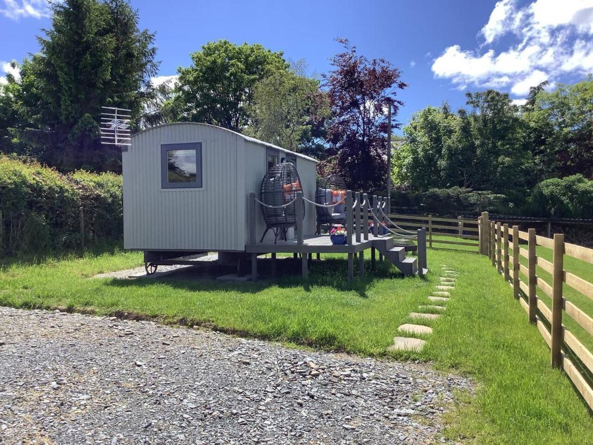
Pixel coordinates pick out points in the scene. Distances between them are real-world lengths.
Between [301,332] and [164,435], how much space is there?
2.07 metres

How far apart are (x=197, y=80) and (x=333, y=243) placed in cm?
2562

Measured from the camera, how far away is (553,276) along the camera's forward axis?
3828 millimetres

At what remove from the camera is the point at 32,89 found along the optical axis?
22234 mm

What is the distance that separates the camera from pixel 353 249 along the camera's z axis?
802cm

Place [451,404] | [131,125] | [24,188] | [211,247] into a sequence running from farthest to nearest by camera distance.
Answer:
1. [131,125]
2. [24,188]
3. [211,247]
4. [451,404]

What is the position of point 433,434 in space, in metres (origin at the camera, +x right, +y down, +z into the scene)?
(0.83, 1.28, 2.79)

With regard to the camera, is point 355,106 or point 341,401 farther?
point 355,106

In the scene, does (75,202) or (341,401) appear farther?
(75,202)

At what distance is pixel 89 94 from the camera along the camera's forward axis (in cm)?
1986

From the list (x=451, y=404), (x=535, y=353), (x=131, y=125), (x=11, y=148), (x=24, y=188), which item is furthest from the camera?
(x=11, y=148)

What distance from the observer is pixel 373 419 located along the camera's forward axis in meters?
3.02

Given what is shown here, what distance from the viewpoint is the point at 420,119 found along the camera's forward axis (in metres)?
28.6

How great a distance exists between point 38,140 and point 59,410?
1983 cm

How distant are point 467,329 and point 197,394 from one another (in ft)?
9.63

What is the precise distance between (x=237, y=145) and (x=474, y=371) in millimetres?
5630

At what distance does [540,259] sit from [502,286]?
340 centimetres

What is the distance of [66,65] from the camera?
19188mm

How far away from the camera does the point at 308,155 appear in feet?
96.8

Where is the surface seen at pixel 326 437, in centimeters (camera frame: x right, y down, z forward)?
(18, 130, 280)

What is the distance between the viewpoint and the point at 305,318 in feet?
16.5

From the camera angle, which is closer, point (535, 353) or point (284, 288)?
point (535, 353)

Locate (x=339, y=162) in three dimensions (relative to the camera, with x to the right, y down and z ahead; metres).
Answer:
(2.02, -2.83, 21.86)
